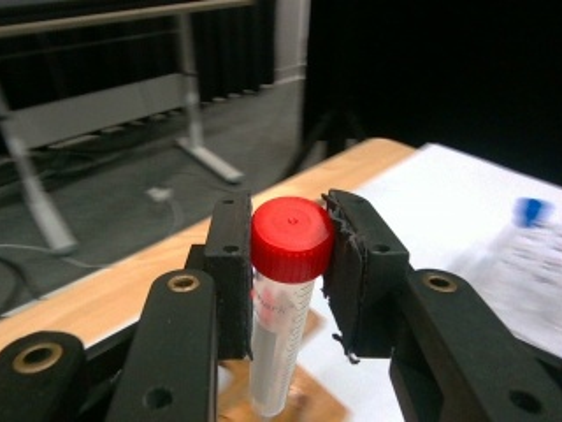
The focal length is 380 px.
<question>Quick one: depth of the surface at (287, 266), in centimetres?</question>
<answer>9.1 cm</answer>
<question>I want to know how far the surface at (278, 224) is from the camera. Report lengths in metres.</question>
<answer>0.096 m</answer>
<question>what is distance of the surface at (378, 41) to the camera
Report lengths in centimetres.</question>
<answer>128.7 cm</answer>
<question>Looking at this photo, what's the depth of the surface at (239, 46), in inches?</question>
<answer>88.9 in</answer>
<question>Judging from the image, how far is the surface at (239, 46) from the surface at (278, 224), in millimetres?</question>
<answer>2390 mm</answer>
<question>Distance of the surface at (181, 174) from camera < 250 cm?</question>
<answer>yes</answer>
